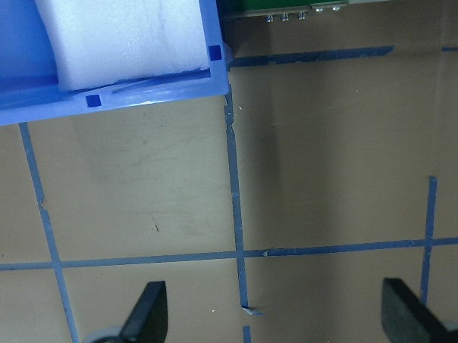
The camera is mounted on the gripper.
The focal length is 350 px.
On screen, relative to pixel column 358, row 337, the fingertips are higher.
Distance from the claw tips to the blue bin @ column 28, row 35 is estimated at 0.33 meters.
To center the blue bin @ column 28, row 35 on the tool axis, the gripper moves 0.22 meters to the left and 0.16 meters up.
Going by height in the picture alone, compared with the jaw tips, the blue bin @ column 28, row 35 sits higher.
